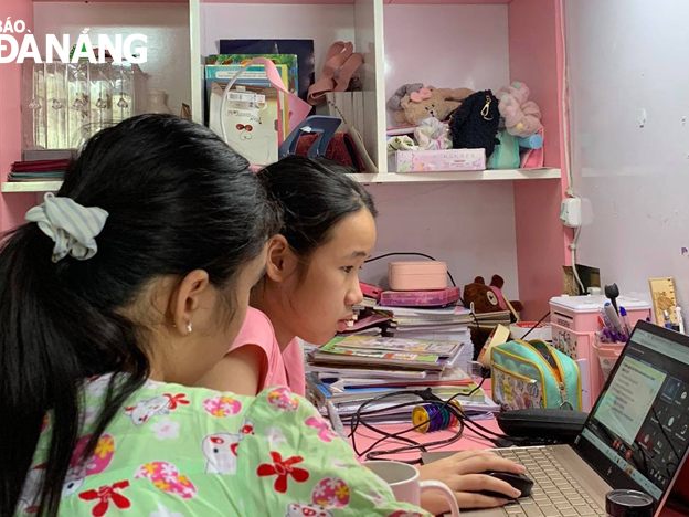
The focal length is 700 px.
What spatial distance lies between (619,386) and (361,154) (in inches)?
31.9

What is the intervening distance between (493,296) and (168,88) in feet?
3.30

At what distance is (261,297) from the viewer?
1.17 meters

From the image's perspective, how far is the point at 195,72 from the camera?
157cm

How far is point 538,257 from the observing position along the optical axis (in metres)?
1.82

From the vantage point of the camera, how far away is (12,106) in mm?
1614

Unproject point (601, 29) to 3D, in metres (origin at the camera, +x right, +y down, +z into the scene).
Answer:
(0.54, -0.48, 1.48)

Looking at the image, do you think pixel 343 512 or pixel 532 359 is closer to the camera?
pixel 343 512

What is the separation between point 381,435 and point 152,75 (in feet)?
3.72

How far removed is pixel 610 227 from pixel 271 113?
782mm

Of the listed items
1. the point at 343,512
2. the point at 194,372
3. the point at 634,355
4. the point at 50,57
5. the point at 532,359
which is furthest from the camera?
the point at 50,57

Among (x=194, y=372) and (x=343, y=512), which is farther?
(x=194, y=372)

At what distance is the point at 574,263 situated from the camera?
1.66 meters

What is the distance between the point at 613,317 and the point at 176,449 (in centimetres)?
96

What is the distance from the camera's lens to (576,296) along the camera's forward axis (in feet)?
4.96

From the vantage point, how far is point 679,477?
0.88m

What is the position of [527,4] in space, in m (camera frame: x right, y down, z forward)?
(0.47, -0.65, 1.81)

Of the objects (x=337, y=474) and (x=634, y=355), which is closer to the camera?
(x=337, y=474)

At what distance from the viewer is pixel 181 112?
1762mm

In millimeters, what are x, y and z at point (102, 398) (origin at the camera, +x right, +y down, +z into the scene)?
(-181, 104, 525)

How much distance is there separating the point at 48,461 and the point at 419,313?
3.94ft

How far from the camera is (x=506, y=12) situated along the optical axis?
193 centimetres

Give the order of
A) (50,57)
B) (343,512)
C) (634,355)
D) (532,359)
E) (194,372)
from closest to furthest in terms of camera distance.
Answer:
(343,512) < (194,372) < (634,355) < (532,359) < (50,57)
